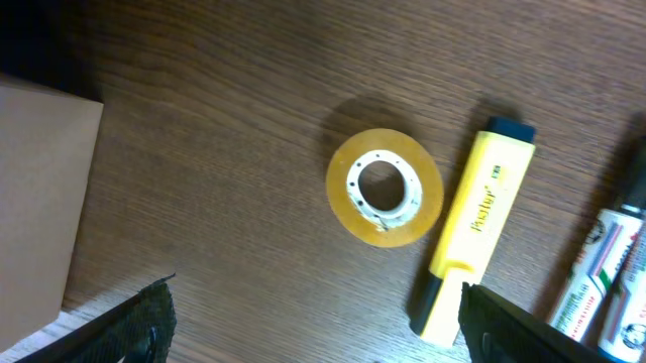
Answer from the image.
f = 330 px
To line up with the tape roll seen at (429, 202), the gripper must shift right.
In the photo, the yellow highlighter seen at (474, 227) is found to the right of the gripper.
